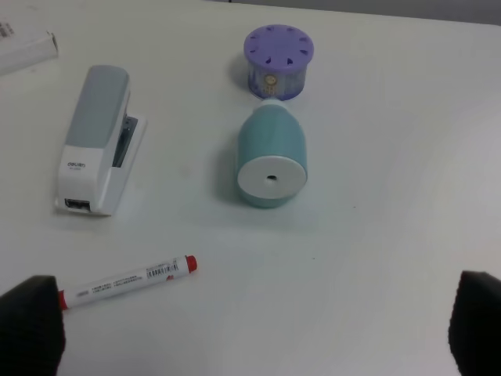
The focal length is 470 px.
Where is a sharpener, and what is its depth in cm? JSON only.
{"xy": [272, 157], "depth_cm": 38.2}
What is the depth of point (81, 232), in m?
0.436
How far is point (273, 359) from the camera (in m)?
0.369
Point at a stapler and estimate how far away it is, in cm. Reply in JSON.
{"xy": [98, 139], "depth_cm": 41.9}
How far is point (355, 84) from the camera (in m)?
0.568
